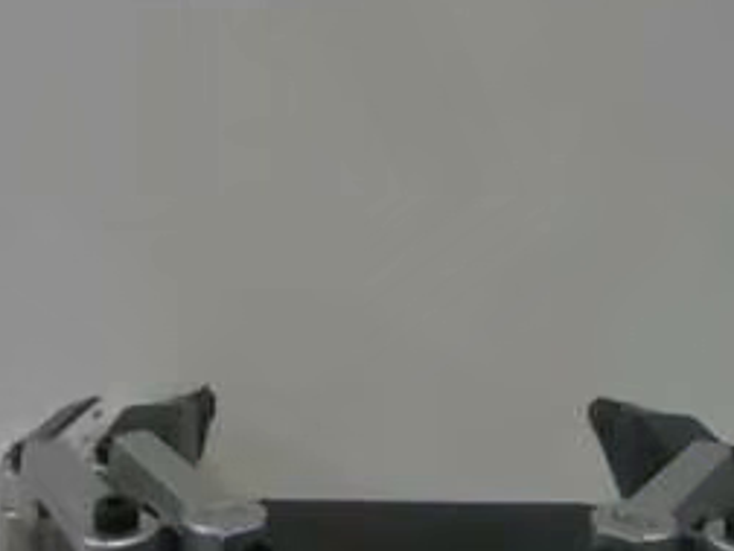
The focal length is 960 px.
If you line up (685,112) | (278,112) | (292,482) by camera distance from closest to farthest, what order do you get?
(685,112)
(278,112)
(292,482)

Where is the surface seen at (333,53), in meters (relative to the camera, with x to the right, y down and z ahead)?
(-0.023, -0.153, 0.651)

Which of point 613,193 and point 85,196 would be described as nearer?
point 613,193

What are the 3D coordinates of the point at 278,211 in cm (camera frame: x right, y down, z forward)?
(-6.4, -4.7, 68.8)

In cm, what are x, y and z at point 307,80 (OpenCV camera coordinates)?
(-4.2, -13.6, 65.9)

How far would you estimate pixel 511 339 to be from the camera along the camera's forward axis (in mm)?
683

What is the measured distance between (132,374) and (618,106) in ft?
1.34

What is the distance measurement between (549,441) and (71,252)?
1.242 feet

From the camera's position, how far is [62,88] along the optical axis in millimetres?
692

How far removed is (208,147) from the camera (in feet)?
2.25

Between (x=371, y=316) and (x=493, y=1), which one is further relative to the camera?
(x=371, y=316)

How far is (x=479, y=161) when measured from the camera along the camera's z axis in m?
0.65

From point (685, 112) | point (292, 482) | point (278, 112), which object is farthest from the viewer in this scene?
point (292, 482)

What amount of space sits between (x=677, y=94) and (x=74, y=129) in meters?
0.43

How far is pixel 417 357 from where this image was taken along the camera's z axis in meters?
0.70

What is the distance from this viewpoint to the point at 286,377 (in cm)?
72.0

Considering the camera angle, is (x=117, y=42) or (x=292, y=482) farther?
(x=292, y=482)

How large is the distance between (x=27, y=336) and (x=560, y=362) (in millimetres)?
404

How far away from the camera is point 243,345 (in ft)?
2.36

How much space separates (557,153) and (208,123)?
0.25 m

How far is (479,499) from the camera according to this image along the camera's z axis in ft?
2.35

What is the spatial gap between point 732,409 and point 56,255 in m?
0.50

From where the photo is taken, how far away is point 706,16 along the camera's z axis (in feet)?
1.98
